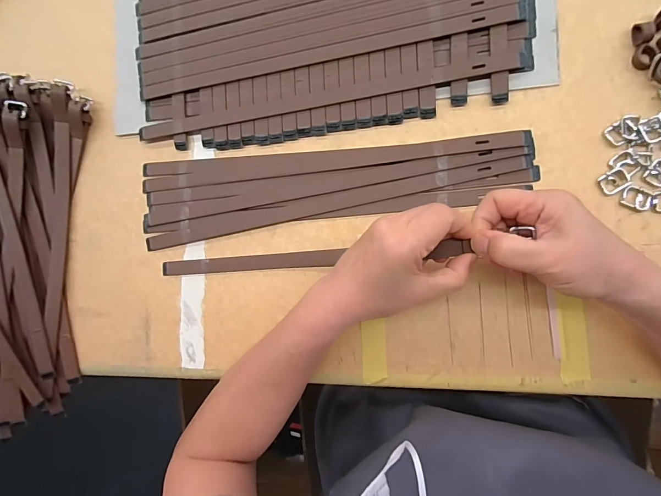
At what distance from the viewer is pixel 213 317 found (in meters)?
0.383

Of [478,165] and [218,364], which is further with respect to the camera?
[218,364]

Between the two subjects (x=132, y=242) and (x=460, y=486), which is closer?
(x=460, y=486)

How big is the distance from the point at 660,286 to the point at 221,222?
1.246 feet

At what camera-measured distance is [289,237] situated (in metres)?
0.374

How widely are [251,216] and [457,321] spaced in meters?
0.237

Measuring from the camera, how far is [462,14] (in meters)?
0.339

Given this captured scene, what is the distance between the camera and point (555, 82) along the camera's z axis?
33.2 cm

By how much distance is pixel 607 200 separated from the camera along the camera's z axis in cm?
31.9

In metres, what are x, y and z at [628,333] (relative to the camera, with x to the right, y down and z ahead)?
(0.260, 0.075, 0.307)

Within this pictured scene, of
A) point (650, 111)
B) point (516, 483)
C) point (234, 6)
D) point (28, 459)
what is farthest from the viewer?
point (28, 459)

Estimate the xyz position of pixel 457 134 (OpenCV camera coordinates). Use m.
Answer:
(0.126, -0.112, 0.348)

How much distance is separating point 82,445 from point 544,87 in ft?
6.636

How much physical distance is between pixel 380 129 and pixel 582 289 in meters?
0.227

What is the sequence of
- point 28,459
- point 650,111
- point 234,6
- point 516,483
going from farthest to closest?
point 28,459, point 234,6, point 650,111, point 516,483

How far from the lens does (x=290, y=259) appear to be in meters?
0.373

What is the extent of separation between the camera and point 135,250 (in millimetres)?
404

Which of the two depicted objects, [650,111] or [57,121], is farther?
[57,121]

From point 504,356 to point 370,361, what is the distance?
0.405 ft

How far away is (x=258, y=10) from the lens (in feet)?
1.234

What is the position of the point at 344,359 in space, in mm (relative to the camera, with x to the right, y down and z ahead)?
(14, 112, 353)

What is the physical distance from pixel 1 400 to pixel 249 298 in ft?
0.988

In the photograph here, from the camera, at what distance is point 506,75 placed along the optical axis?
0.333m
